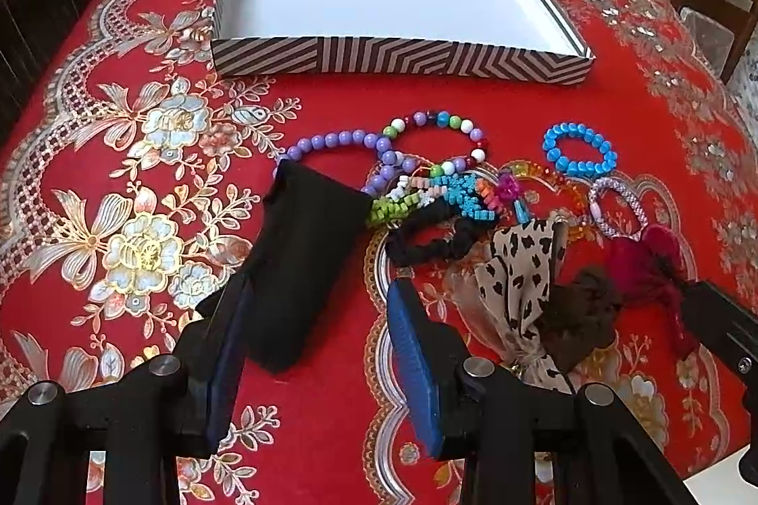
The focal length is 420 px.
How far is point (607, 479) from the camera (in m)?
0.044
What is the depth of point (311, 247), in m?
0.207
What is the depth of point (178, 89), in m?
0.301
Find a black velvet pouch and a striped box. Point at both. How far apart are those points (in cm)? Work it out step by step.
Black velvet pouch: pixel (314, 219), depth ~ 21.3 cm
Striped box: pixel (280, 55), depth ~ 29.1 cm
Offset in the image plane ~ 11.6 cm
Depth offset = 29.1 - 21.3 = 7.8 cm
Straight-line distance = sqrt(offset in the image plane**2 + depth offset**2) = sqrt(11.6**2 + 7.8**2) = 14.0 cm
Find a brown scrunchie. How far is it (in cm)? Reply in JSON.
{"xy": [577, 323], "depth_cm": 19.2}
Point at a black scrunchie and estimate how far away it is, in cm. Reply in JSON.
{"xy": [467, 231], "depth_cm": 23.1}
